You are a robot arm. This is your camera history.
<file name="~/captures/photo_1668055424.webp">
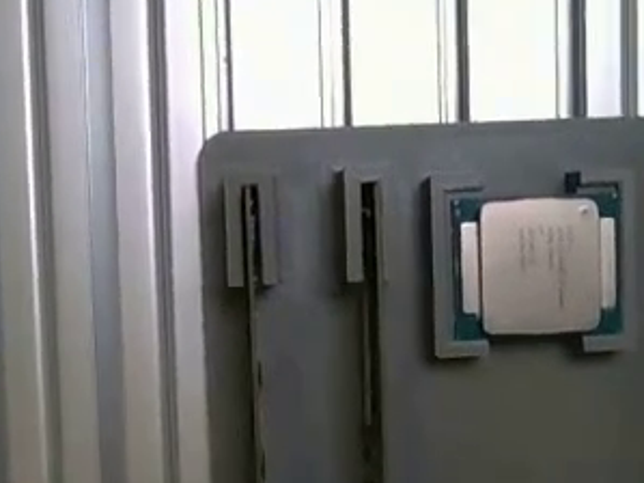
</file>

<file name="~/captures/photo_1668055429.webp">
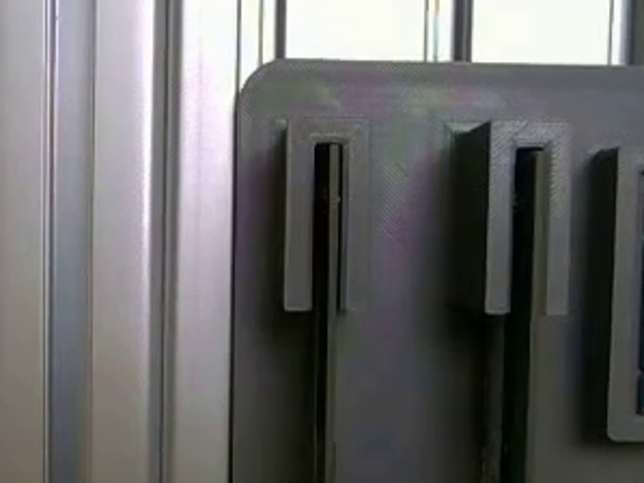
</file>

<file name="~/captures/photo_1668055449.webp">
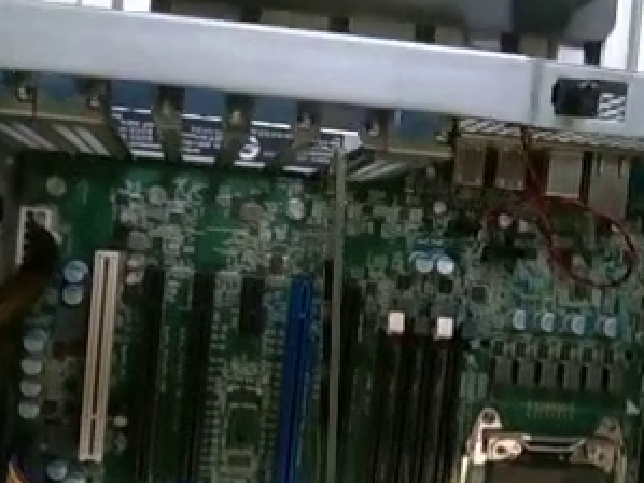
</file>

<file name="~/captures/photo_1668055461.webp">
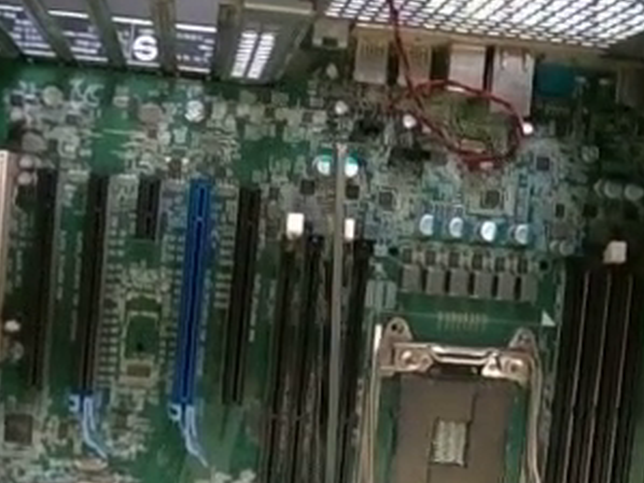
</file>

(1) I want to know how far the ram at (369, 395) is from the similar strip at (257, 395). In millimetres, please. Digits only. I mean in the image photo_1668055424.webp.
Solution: 37
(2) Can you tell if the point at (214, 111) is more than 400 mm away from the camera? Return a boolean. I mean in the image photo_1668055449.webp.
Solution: false
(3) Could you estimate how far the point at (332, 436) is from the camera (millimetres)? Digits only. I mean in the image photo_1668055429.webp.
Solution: 167
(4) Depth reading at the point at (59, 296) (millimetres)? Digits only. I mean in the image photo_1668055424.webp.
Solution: 282
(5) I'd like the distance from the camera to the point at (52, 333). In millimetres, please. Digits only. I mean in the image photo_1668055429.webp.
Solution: 178
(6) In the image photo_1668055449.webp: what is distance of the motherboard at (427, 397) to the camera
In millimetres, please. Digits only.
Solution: 370
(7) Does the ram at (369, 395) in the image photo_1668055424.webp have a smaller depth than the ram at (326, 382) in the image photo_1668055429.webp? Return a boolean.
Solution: false
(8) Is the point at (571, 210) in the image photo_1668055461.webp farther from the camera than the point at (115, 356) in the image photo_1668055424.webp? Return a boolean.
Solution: true
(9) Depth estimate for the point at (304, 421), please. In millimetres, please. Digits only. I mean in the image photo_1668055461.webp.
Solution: 356
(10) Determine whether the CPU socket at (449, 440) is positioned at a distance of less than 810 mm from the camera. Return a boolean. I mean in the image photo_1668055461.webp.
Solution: true
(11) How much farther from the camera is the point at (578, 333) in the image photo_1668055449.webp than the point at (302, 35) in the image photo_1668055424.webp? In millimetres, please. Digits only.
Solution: 86
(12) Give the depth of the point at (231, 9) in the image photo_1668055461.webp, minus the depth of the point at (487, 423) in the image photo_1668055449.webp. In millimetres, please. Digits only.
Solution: -121
